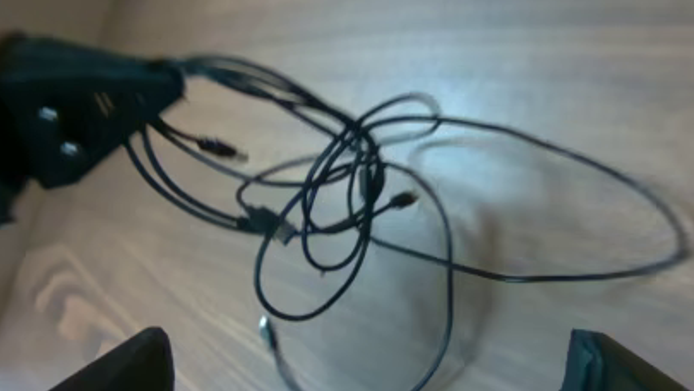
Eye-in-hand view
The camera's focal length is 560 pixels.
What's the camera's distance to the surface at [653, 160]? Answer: 30.6 cm
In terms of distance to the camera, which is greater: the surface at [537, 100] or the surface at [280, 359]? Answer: The surface at [280, 359]
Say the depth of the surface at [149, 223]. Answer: 67.0 cm
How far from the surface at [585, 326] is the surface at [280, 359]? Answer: 25.5 cm
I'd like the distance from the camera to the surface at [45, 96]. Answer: 26.8 cm
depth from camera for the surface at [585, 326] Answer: 31.4 cm
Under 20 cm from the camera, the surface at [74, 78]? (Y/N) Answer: N
